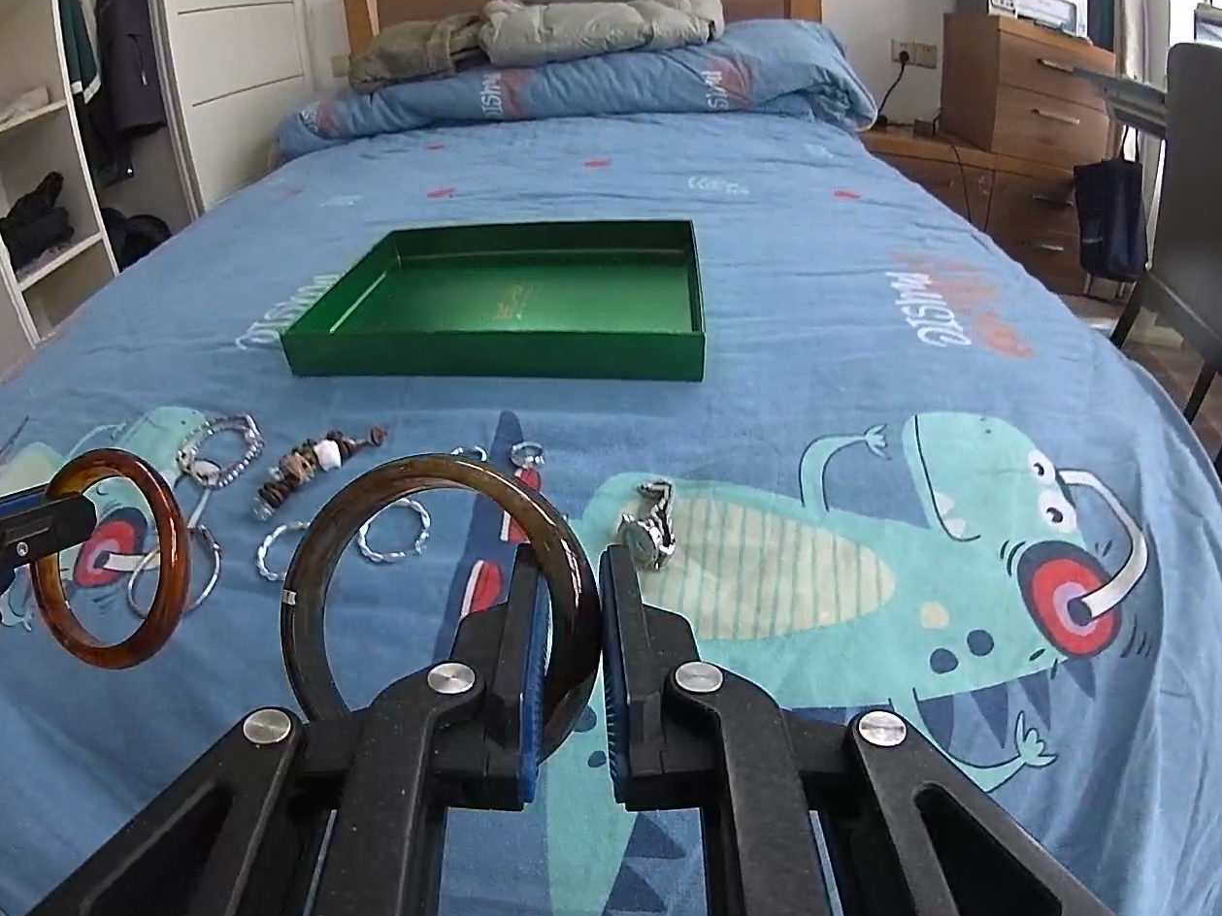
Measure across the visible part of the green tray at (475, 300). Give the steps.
Physical span ≈ 31.4 cm
Edges: (316, 301), (700, 301)
Span in the image = 700 - 316 = 384 px
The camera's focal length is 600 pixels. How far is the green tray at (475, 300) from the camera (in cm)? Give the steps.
Distance from the camera = focal length · physical span / span in the image = 600 · 31.4 / 384 = 49.1 cm
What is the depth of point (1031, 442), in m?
0.288
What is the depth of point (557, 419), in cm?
34.8
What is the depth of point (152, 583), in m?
0.275
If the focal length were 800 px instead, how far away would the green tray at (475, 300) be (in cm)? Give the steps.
Distance from the camera = focal length · physical span / span in the image = 800 · 31.4 / 384 = 65.4 cm
